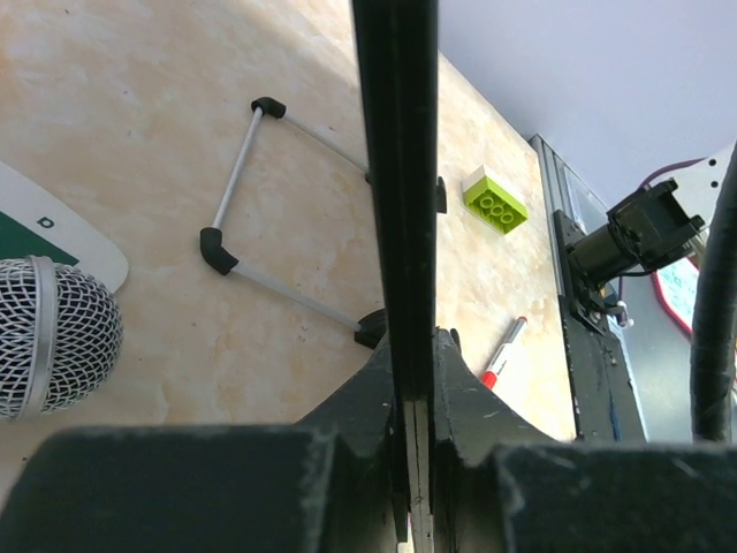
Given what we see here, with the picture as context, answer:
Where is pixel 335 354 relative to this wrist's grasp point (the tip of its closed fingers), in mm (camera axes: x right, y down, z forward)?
(-33, 25, 136)

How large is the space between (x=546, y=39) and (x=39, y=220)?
724 mm

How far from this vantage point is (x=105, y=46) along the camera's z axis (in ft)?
0.961

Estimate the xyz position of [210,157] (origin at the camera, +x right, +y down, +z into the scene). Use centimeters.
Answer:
(-9.2, -7.0, 30.1)

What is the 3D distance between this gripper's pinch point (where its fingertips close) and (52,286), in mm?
109

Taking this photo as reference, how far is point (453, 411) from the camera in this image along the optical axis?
88 millimetres

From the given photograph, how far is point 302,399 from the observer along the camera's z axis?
255mm

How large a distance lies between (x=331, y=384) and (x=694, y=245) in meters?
0.437

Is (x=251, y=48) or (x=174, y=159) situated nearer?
(x=174, y=159)

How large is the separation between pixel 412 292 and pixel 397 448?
0.119 ft

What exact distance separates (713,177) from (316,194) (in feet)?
1.300

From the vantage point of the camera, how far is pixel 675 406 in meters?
0.601

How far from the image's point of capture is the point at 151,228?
251mm

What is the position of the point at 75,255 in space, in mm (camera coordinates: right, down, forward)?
(-121, -9, 218)

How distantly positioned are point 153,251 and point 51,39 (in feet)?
0.423

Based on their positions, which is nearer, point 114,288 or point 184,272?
point 114,288

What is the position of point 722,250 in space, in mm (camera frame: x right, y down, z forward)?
(60, -4, 78)

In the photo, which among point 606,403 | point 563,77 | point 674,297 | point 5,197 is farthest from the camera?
point 674,297

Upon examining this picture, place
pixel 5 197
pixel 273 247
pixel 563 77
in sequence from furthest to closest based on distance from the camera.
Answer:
pixel 563 77 → pixel 273 247 → pixel 5 197

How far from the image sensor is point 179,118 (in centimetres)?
30.1

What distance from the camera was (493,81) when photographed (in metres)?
0.775

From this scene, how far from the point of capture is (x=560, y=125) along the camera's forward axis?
2.642 ft

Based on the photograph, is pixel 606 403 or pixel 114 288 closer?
pixel 114 288

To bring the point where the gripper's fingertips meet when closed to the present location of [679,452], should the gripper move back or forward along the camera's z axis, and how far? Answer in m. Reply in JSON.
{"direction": "back", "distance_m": 0.117}

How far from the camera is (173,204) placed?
266 millimetres

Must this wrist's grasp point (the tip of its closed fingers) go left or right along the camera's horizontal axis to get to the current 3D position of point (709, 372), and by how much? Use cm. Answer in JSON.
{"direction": "right", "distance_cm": 5.0}

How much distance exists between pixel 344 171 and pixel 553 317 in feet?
0.879
